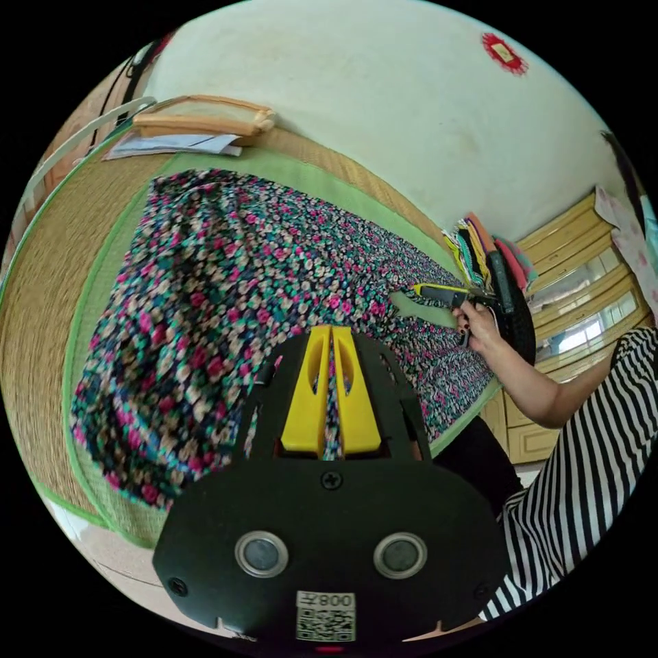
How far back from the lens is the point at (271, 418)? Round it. 7 cm
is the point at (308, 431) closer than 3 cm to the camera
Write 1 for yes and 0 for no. 0
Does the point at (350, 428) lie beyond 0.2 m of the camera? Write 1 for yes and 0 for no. 0
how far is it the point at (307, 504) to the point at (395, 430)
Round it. 4 cm
